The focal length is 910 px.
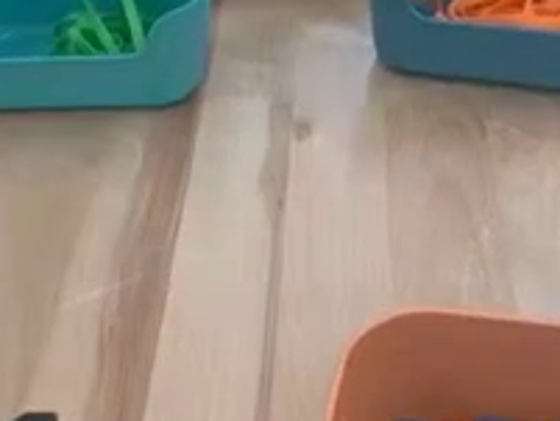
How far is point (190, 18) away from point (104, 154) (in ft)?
0.261

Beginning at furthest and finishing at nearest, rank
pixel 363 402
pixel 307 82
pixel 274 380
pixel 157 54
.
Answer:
pixel 307 82 → pixel 157 54 → pixel 274 380 → pixel 363 402

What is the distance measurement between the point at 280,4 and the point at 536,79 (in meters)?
0.164

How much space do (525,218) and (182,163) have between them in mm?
160

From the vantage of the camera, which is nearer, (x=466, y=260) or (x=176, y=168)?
(x=466, y=260)

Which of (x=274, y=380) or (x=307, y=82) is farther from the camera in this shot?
(x=307, y=82)

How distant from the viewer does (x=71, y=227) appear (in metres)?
0.414

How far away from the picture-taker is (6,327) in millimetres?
366

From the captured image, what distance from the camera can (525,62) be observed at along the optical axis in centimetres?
47.5

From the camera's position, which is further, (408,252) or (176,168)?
(176,168)

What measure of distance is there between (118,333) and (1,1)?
0.849 feet

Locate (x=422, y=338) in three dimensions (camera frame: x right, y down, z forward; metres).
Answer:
(0.043, 0.041, 0.292)

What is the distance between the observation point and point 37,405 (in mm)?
336

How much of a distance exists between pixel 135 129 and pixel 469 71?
172 mm

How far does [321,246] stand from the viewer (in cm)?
40.1

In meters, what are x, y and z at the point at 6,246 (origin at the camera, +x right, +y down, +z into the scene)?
(-0.126, 0.016, 0.404)

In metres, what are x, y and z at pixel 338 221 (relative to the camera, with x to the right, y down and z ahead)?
(0.024, 0.006, 0.414)

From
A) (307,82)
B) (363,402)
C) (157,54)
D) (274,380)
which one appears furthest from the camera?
(307,82)

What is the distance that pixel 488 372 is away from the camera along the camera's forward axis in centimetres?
29.8

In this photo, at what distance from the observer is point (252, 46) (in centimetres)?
53.0

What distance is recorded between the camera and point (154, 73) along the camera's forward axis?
0.465 meters

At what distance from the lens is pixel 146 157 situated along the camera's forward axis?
454 mm

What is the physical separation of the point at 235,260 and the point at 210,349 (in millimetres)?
52
